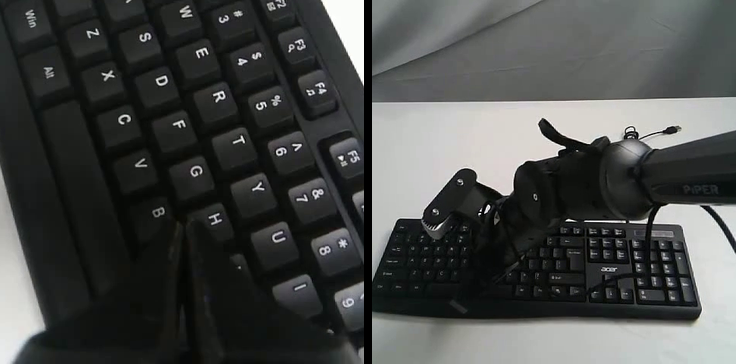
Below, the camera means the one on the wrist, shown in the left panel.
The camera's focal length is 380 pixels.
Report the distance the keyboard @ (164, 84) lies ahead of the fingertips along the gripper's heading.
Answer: It's 5.1cm.
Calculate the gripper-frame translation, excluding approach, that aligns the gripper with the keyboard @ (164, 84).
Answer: Shift 0.7cm to the left and 4.9cm up.
